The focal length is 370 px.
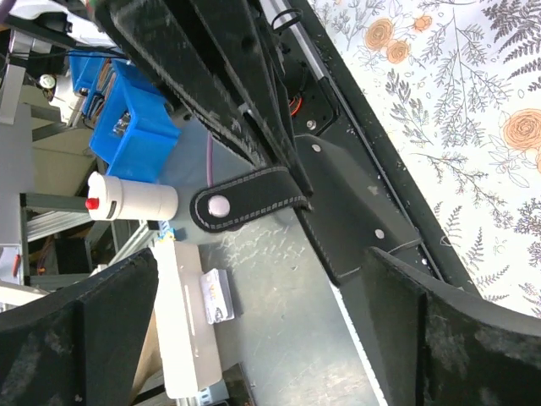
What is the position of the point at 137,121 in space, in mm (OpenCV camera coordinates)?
(-259, -158, 705)

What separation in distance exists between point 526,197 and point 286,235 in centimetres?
30.4

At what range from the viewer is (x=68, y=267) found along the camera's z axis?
247.0cm

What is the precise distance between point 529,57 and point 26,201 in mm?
2355

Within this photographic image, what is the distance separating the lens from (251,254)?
0.604 m

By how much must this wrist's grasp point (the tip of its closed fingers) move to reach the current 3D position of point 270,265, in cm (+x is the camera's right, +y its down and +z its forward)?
(0.5, 7.7, 42.1)

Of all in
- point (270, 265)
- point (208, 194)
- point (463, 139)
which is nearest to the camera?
point (208, 194)

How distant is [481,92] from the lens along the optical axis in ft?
1.252

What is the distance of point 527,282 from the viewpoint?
0.341 m

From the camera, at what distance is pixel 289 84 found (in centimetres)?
54.3

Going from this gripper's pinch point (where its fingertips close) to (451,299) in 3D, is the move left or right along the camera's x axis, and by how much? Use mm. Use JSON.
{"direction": "right", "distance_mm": 49}

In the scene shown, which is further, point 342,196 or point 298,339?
point 298,339

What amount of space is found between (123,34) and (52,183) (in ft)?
8.680

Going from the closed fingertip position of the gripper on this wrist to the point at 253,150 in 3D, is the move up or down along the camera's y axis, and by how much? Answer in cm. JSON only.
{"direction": "up", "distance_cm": 4.6}

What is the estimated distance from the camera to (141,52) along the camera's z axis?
15.9cm

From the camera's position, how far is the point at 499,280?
35.6cm

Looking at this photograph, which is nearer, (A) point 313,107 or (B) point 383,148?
(B) point 383,148

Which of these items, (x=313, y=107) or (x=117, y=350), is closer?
(x=117, y=350)

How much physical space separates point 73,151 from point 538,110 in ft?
9.094

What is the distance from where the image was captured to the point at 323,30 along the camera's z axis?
0.538 meters

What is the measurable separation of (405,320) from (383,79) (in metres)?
0.417

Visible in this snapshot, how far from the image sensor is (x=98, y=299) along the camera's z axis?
0.308ft

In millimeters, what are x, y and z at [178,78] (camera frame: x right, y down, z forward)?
(-42, -57, 167)

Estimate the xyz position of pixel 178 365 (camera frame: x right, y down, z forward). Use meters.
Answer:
(-0.158, 0.280, 0.618)

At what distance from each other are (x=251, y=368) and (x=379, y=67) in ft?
1.585

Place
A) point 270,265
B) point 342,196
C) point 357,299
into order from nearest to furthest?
point 342,196
point 357,299
point 270,265

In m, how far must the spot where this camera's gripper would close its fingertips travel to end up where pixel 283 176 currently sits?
0.042
